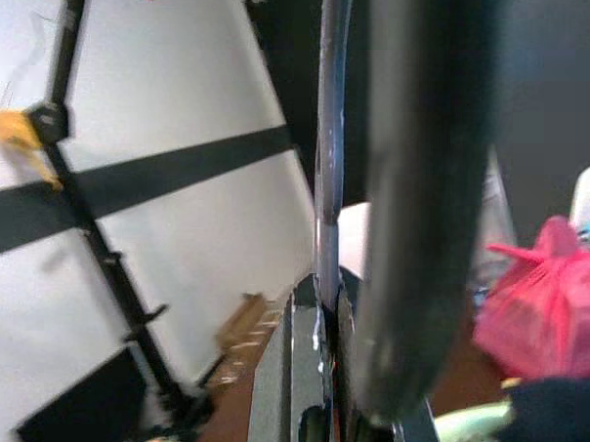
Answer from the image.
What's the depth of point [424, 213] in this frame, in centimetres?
I'd say 6.5 centimetres.
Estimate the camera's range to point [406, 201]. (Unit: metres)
Roughly 0.066 metres from the viewpoint.
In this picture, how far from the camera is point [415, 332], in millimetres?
Depth: 72 millimetres.
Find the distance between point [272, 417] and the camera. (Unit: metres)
The depth is 0.068 metres.
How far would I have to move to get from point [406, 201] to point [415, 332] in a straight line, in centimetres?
Straight line: 2.5 centimetres.
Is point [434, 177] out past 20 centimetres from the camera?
no
